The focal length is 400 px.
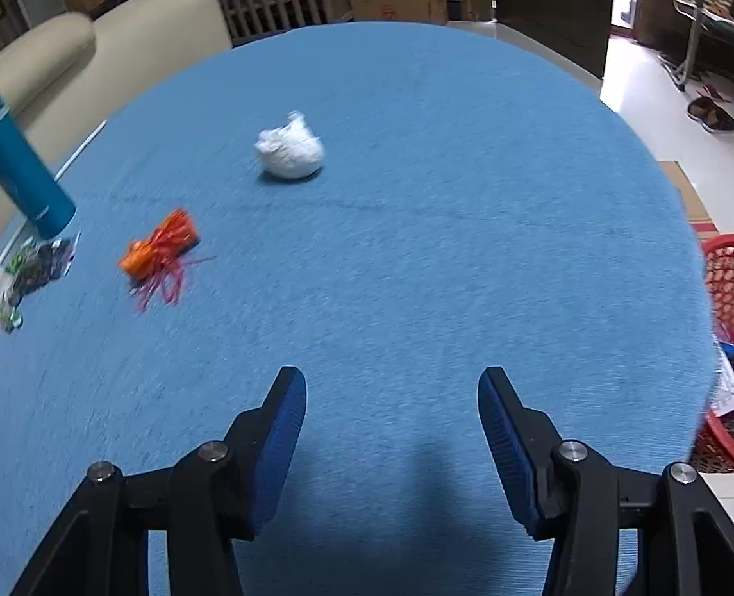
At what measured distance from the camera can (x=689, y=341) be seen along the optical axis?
0.171 metres

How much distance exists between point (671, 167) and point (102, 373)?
754 mm

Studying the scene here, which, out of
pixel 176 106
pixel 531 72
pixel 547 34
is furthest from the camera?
pixel 547 34

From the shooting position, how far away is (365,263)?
0.245 m

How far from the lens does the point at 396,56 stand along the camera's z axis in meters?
0.416

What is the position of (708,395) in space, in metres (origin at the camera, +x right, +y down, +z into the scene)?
(0.195, 0.061, 0.158)

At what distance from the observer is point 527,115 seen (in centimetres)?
30.6

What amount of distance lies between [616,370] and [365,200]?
7.84 inches

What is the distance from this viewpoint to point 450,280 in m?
0.226

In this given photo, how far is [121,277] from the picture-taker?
0.949 feet

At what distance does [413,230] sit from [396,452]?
141mm

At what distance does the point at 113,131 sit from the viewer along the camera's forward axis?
0.490m

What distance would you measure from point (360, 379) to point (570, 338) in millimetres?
115

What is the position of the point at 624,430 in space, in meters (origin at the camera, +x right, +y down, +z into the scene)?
(0.126, 0.069, 0.157)

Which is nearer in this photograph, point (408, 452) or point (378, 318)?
point (408, 452)

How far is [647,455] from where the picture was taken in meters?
0.147

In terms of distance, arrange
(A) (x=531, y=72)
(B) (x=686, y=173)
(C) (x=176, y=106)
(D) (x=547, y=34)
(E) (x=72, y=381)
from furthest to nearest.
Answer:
(D) (x=547, y=34)
(B) (x=686, y=173)
(C) (x=176, y=106)
(A) (x=531, y=72)
(E) (x=72, y=381)

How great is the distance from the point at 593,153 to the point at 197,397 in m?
0.340

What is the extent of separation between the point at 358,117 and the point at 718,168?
1.483 m

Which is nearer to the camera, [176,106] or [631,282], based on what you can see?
[631,282]

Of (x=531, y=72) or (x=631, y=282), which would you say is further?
(x=531, y=72)

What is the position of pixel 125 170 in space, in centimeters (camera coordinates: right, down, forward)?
(-29.8, -14.9, 39.7)

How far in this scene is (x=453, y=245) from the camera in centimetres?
24.0
